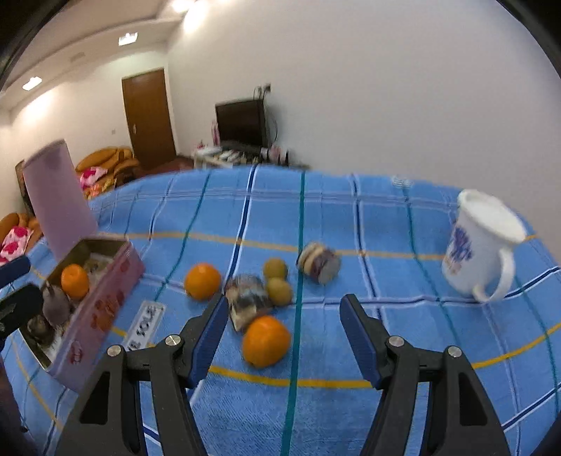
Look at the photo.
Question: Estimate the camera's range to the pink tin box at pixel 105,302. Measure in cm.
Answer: 16.7 cm

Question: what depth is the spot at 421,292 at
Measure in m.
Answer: 0.190 m

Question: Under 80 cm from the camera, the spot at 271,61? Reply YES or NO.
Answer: NO

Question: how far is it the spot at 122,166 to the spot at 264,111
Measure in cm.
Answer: 256.6 cm

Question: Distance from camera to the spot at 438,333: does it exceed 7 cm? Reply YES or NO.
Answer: YES

